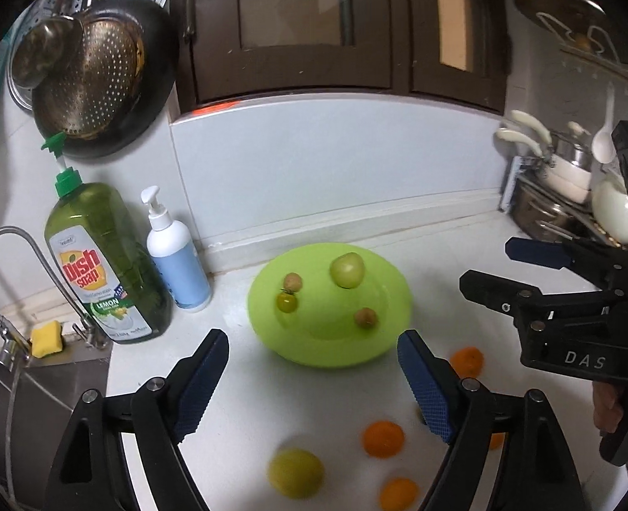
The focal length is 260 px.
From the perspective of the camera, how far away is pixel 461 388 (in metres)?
0.066

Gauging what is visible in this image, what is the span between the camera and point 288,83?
33.5 cm

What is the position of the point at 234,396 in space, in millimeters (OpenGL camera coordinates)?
(-88, -155, -241)

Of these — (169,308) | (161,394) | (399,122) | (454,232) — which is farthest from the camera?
(454,232)

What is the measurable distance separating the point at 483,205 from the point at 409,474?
1.960 feet

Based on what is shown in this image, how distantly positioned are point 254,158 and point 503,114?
0.668 metres

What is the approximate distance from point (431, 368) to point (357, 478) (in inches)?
7.44

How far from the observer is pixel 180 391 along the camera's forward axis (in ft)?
0.219

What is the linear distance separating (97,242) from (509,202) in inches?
32.16

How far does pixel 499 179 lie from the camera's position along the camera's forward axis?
520mm

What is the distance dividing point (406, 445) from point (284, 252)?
332 millimetres

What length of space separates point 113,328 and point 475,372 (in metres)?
0.448

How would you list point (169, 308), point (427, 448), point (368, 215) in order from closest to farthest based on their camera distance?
1. point (427, 448)
2. point (169, 308)
3. point (368, 215)

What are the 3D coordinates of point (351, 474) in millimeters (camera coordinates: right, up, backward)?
(35, -203, -172)

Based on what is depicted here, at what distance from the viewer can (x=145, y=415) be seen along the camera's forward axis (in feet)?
0.173

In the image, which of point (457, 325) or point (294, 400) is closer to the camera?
point (294, 400)

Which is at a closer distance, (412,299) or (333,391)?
(333,391)

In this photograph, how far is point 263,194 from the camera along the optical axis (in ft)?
1.210

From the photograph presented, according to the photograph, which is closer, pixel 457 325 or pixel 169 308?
pixel 457 325

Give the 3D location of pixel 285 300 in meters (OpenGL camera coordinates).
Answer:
(-0.036, -0.057, -0.317)

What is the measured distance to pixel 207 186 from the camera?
0.330 metres

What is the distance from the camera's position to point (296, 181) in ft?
1.224

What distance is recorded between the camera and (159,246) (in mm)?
262
